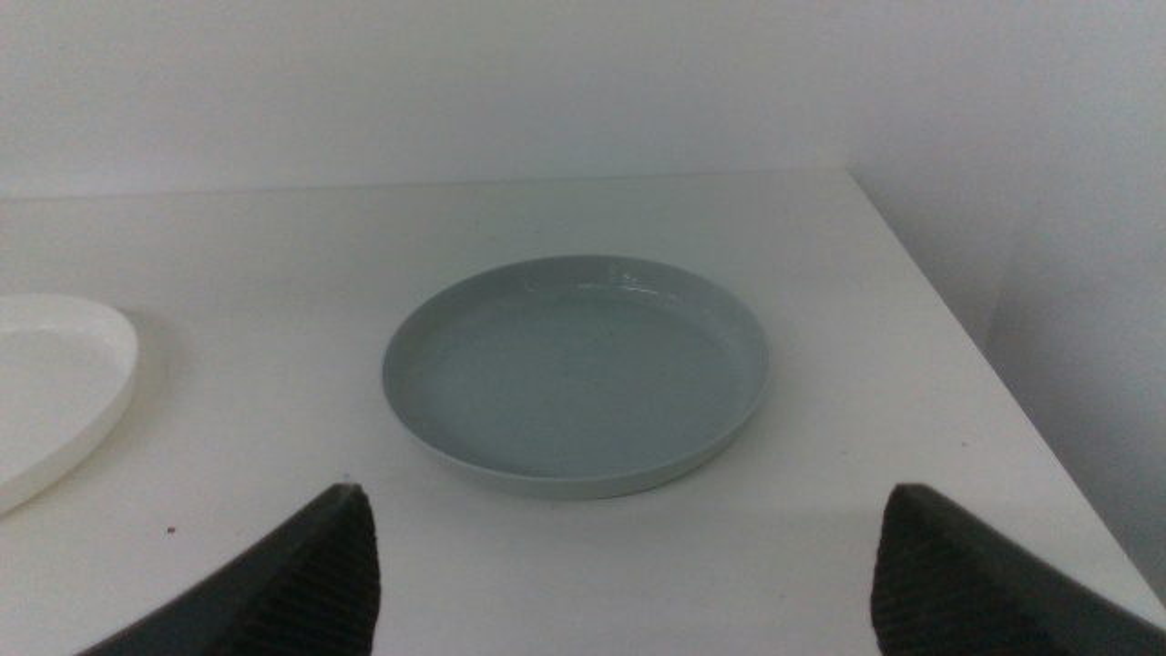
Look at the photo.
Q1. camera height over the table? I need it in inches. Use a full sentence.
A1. The lens's height over the table is 9.6 inches.

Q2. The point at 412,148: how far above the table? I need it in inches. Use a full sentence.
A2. Measured up from the table, the point at 412,148 is at 1.0 inches.

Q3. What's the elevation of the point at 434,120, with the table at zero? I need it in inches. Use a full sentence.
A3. The point at 434,120 is 1.8 inches above the table.

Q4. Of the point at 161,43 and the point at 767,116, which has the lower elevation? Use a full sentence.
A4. The one that's lower is the point at 767,116.

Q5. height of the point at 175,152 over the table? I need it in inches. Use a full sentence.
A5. Measured up from the table, the point at 175,152 is at 1.1 inches.

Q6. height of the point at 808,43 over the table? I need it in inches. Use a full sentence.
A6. The point at 808,43 is 3.7 inches above the table.

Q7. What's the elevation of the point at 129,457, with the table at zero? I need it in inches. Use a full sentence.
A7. Measured up from the table, the point at 129,457 is at 0.0 inches.

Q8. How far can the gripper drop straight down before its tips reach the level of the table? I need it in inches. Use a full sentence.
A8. To bring its tips level with the table, the hand must descend 6.1 inches.

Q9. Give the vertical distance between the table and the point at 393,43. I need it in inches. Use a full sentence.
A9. Relative to the table, the height of the point at 393,43 is 4.0 inches.

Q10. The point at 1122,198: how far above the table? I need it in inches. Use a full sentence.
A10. Relative to the table, the height of the point at 1122,198 is 0.8 inches.

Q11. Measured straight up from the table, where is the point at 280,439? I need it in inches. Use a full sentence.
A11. The point at 280,439 is 0.0 inches above the table.

